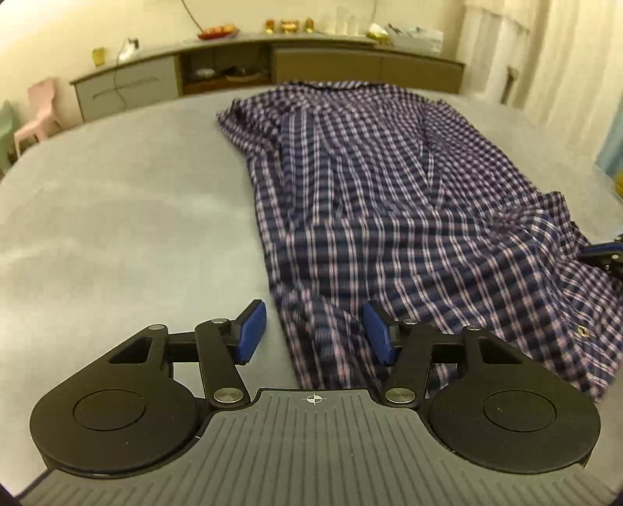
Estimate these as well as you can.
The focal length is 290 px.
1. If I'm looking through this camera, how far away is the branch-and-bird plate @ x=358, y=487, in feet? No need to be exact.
I can't spot any branch-and-bird plate.
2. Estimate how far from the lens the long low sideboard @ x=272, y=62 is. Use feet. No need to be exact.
The photo places the long low sideboard @ x=272, y=62 at a depth of 4 ft.
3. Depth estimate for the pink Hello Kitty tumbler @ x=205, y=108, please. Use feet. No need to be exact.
I can't find the pink Hello Kitty tumbler in this picture.
